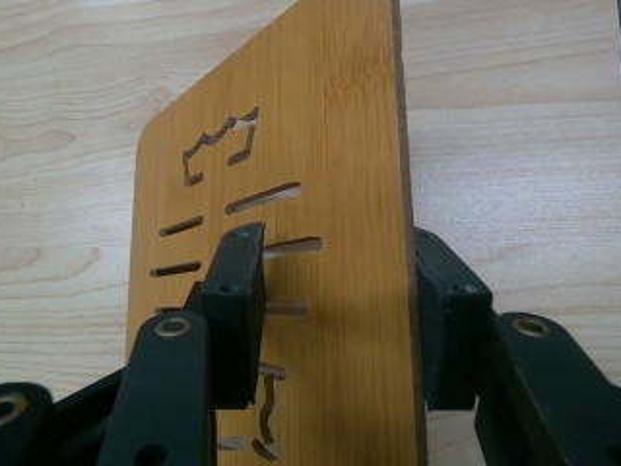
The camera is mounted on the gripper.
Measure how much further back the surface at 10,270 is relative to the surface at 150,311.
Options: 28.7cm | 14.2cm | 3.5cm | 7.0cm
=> 3.5cm
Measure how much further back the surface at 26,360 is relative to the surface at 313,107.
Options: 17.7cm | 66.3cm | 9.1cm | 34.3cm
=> 9.1cm
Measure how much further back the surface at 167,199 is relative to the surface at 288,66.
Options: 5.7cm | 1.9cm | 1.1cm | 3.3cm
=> 5.7cm
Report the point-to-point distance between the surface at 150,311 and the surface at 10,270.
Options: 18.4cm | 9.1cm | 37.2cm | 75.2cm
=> 9.1cm
